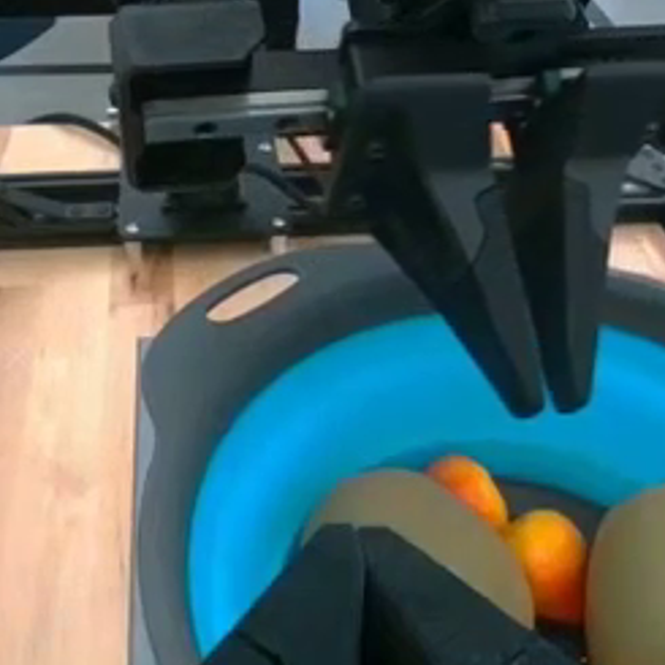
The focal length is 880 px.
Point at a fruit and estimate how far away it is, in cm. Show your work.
Position in the image: (460, 473)
Edge pixels: (440, 458), (506, 512)
Span in pixels = √((506 - 440)² + (512 - 458)²) = 85 px
True span ≈ 2.6 cm
Distance from the camera = focal length × true span / span in pixels = 880 × 2.6 / 85 = 26.9 cm
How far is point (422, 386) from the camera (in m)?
0.277
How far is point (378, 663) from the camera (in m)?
0.087
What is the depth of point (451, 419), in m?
0.283
